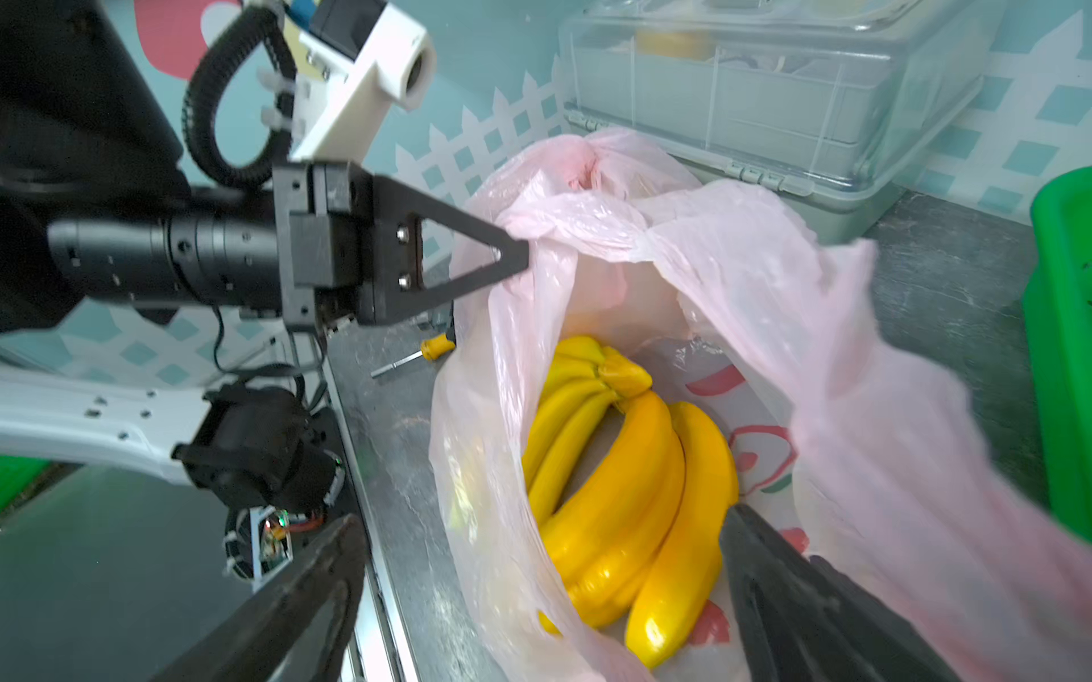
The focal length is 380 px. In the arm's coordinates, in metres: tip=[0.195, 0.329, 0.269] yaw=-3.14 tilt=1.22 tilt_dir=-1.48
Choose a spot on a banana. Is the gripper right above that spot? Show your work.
Banana: at (620, 473)
Where the gripper would land: (620, 653)
Gap right in the image: about 0.019 m
Gap up in the image: about 0.087 m
Image right, in the arm's axes = (cos(yaw), sin(yaw)) = (cos(-3.14), sin(-3.14)) = (-1.000, -0.002)
Image up, in the arm's axes = (-sin(yaw), cos(yaw)) = (0.002, -1.000)
Move = gap right * image right + gap up * image up = 0.019 * (-1.000, -0.002) + 0.087 * (0.002, -1.000) = (-0.019, -0.087) m
Target = tip + move = (0.195, 0.329) + (-0.019, -0.087) = (0.176, 0.242) m
Distance to move = sqrt((-0.019)^2 + (-0.087)^2) = 0.089 m
Lined up (within 0.02 m)? 0.089 >= 0.02, so no
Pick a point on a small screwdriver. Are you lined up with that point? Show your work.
Small screwdriver: at (434, 348)
Where the gripper would land: (620, 653)
Gap right in the image: about -0.200 m
Gap up in the image: about 0.294 m
Image right, in the arm's axes = (cos(yaw), sin(yaw)) = (cos(-3.14), sin(-3.14)) = (-1.000, -0.002)
Image up, in the arm's axes = (-sin(yaw), cos(yaw)) = (0.002, -1.000)
Move = gap right * image right + gap up * image up = -0.200 * (-1.000, -0.002) + 0.294 * (0.002, -1.000) = (0.201, -0.294) m
Target = tip + move = (0.195, 0.329) + (0.201, -0.294) = (0.396, 0.035) m
Distance to move = sqrt(0.201^2 + (-0.294)^2) = 0.356 m
Lined up (within 0.02 m)? 0.356 >= 0.02, so no
